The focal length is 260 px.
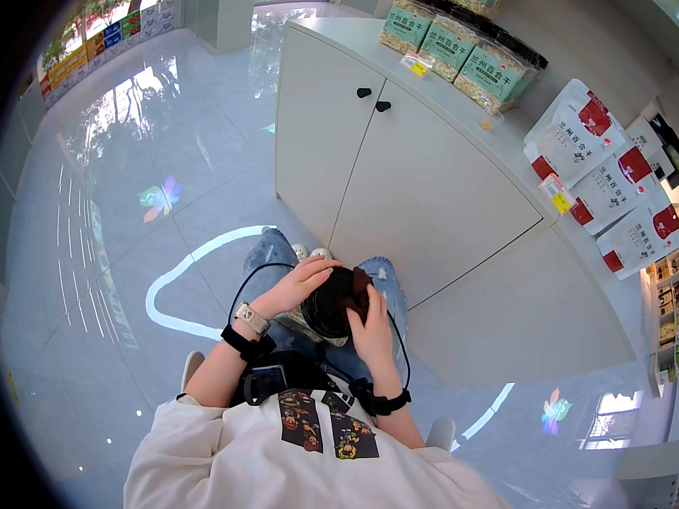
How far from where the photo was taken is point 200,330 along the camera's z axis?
100.8 centimetres

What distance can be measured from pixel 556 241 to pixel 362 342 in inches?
15.01

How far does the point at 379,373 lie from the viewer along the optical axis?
1.182 feet

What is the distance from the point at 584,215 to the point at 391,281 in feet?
1.557

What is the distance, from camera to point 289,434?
215mm

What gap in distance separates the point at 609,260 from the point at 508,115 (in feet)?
1.392

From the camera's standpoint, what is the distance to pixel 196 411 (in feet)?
0.795

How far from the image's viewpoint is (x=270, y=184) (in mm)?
1287

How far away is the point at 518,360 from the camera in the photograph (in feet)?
1.976

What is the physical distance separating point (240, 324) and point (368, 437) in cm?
22.8

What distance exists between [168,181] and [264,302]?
1.213m

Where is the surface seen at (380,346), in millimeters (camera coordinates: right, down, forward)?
(60, 140, 379)

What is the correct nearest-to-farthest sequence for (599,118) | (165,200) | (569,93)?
(599,118)
(569,93)
(165,200)

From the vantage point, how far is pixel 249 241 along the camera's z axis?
1101 millimetres

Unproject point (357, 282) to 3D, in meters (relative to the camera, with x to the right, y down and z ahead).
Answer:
(0.029, 0.046, 0.427)

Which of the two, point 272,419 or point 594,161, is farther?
point 594,161

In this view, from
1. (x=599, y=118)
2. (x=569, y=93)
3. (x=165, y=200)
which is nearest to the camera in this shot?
(x=599, y=118)

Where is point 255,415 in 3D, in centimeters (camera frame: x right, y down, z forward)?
(-11.0, 18.9, 25.8)

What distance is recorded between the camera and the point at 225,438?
0.227m

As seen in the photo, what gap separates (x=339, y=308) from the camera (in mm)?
405

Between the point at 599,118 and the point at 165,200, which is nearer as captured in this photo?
the point at 599,118

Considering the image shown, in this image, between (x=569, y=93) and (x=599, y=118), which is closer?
(x=599, y=118)

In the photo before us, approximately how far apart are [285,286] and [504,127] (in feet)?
1.742
